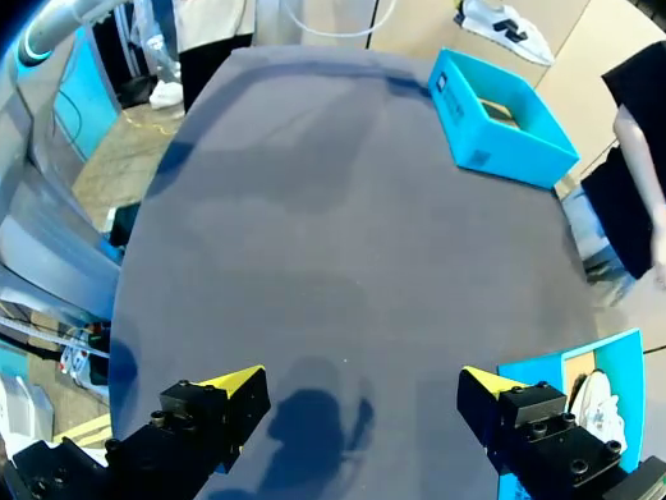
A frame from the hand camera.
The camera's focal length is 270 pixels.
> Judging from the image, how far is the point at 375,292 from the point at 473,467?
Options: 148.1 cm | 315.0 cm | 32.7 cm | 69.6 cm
32.7 cm
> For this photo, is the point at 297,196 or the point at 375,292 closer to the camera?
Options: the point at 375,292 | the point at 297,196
the point at 375,292
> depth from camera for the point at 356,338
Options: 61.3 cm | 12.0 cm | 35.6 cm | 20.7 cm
35.6 cm
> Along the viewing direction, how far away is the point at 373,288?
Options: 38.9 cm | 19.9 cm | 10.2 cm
38.9 cm
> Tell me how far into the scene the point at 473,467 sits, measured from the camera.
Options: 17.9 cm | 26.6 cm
26.6 cm
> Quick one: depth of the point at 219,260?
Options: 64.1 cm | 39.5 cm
39.5 cm
